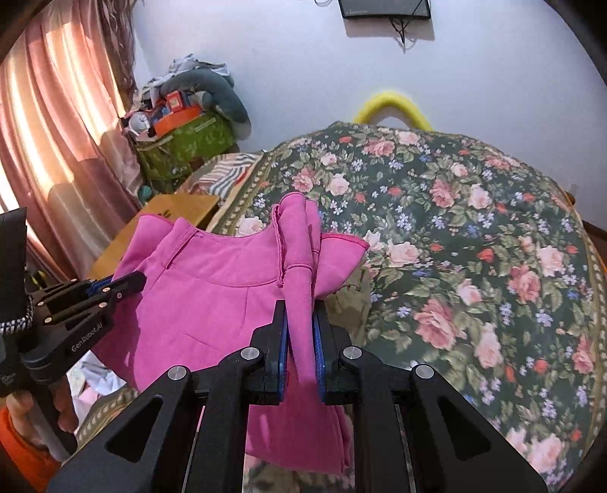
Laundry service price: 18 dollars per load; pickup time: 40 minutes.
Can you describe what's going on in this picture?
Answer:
Black gripper jaws are holding up a pink garment above a bed with a dark, rose-patterned cover. Another black gripper device, held by someone with an orange sleeve, reaches in from the left. Behind them are a shiny pinkish curtain, a pile of assorted things and a pale wall.
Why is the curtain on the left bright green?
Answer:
It isn't green; it's pinkish.
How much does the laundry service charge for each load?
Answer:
The laundry service charges 18 dollars per load.
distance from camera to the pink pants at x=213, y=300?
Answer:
166 mm
